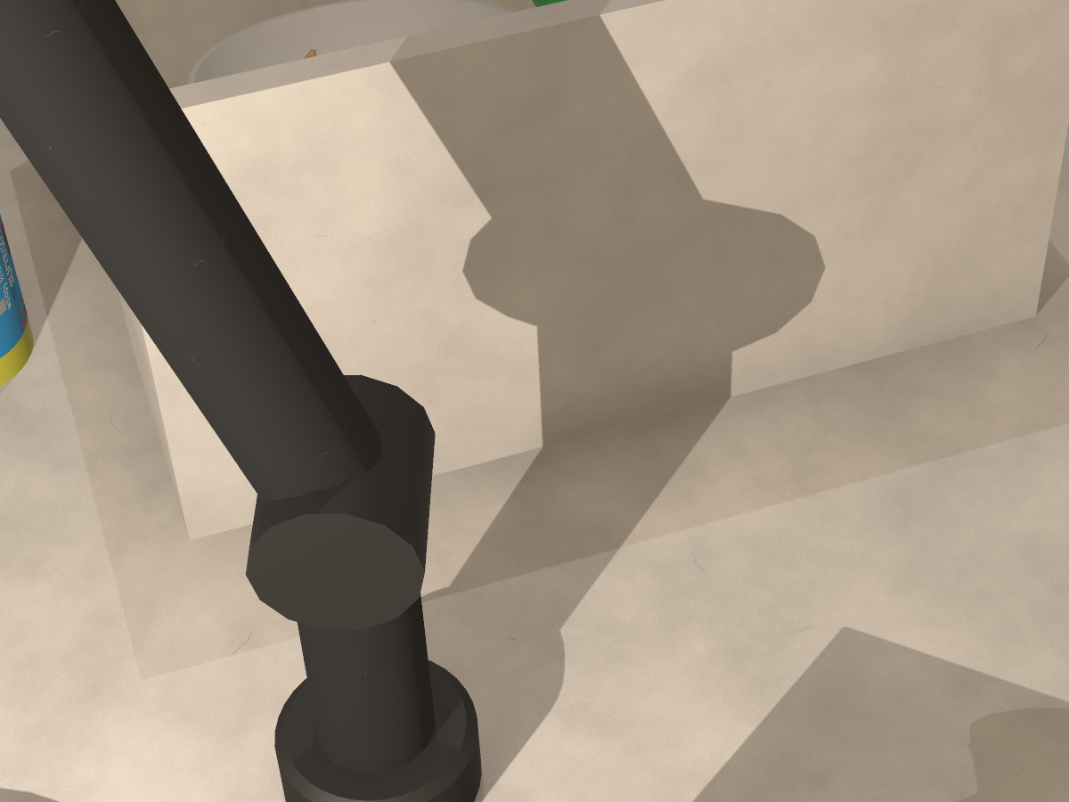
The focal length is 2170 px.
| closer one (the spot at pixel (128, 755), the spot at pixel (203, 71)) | the spot at pixel (128, 755) |
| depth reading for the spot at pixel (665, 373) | 95.2 centimetres |
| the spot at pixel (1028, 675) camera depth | 85.8 centimetres |
